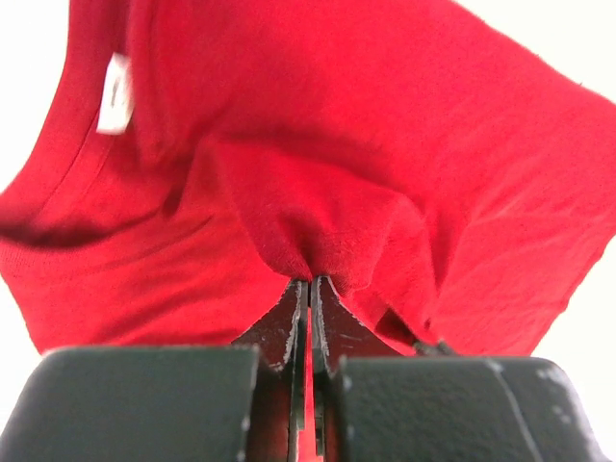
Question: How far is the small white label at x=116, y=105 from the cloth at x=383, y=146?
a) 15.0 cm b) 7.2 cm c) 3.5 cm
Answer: a

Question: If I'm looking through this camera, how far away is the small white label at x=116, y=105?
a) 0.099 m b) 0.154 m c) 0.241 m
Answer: b

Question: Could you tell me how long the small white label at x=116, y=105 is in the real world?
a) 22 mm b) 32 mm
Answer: b

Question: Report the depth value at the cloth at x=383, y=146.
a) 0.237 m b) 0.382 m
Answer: a

